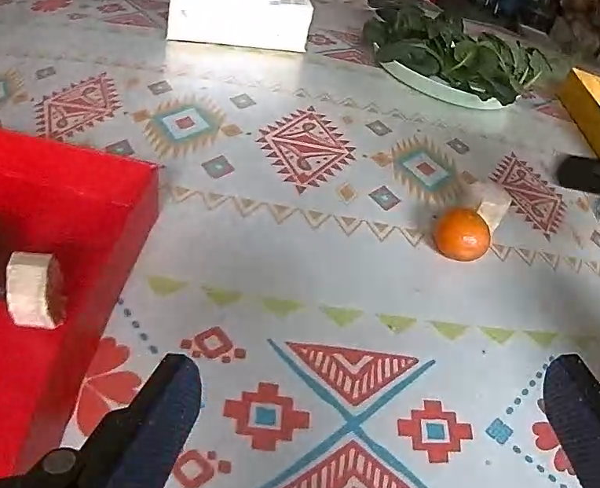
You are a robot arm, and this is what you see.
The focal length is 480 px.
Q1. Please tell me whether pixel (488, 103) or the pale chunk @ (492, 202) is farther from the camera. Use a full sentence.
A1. Of pixel (488, 103) and the pale chunk @ (492, 202), the one with the larger depth is pixel (488, 103).

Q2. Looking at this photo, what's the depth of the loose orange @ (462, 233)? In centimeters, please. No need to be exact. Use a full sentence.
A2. The camera depth at the loose orange @ (462, 233) is 27 cm.

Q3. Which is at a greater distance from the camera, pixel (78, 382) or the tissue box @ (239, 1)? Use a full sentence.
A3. Comparing the tissue box @ (239, 1) and pixel (78, 382), the more distant object is the tissue box @ (239, 1).

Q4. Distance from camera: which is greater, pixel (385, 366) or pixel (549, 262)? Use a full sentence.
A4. Ranking pixel (385, 366) and pixel (549, 262) by depth, the farther comes out as pixel (549, 262).

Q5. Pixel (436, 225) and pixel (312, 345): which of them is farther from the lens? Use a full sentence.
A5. When pixel (436, 225) and pixel (312, 345) are compared by camera distance, the farther is pixel (436, 225).

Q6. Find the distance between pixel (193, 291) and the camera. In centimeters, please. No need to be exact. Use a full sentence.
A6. From where the picture was taken, pixel (193, 291) is about 24 cm away.

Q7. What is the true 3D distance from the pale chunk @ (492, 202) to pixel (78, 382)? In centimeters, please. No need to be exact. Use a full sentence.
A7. Taking depth into account, the pale chunk @ (492, 202) and pixel (78, 382) are 25 cm apart.

